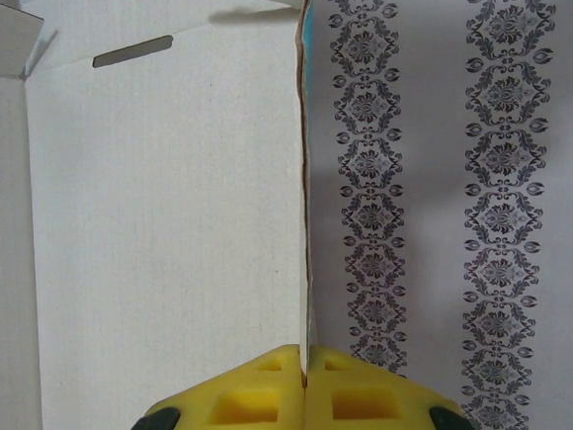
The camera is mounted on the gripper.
How far off is the point at 170,409 from whoever took this picture? -> 64 mm.
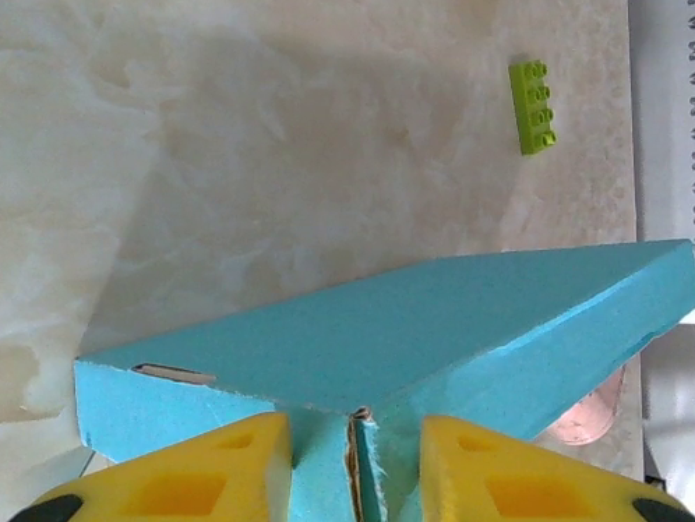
How far off is the point at 53,376 from whoever took this picture? -> 174 mm.
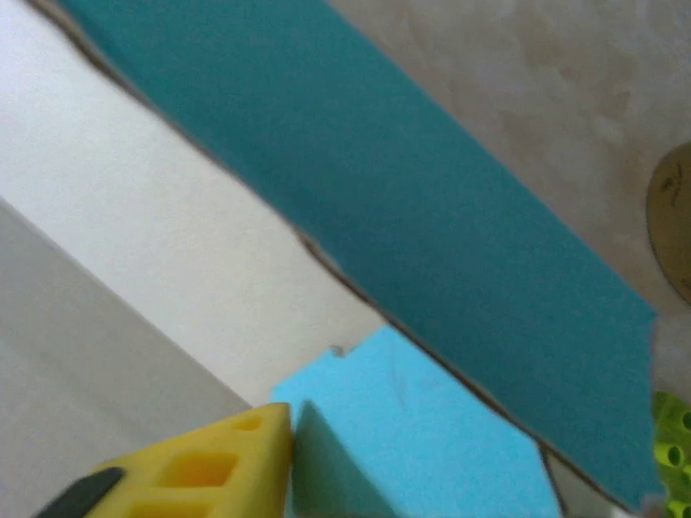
How far off is the point at 667,253 from whoever took this picture? -> 194 mm.
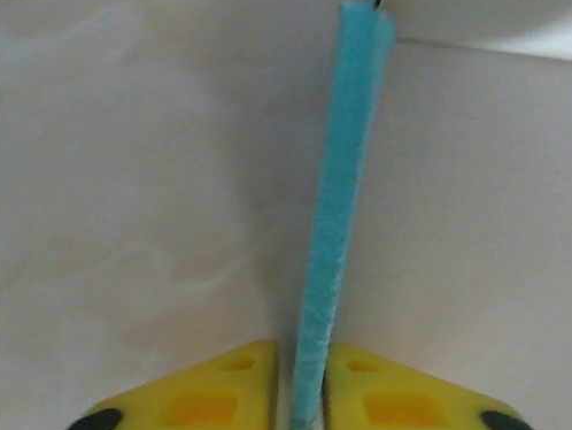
How far off is the point at 547,390 from whoever took this picture? -> 99 mm.
